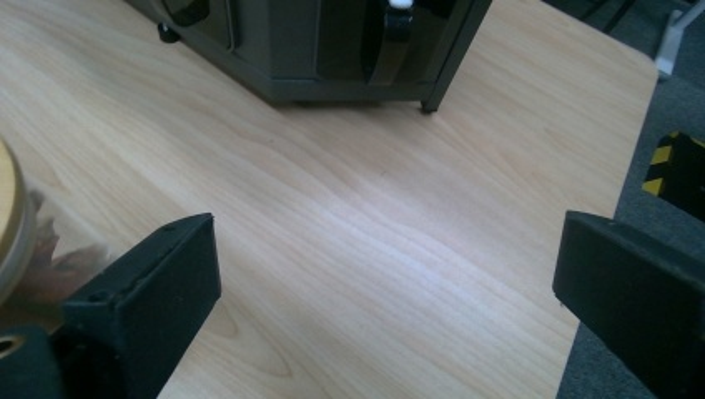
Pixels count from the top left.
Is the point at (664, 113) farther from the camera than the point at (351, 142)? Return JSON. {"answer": true}
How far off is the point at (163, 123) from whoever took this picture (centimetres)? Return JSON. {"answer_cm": 27.1}
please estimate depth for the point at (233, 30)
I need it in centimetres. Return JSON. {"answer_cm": 23.8}
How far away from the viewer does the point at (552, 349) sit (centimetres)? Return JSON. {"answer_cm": 23.6}
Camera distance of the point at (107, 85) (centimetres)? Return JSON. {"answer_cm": 28.0}
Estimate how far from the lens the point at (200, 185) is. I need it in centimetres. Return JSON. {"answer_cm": 25.3}
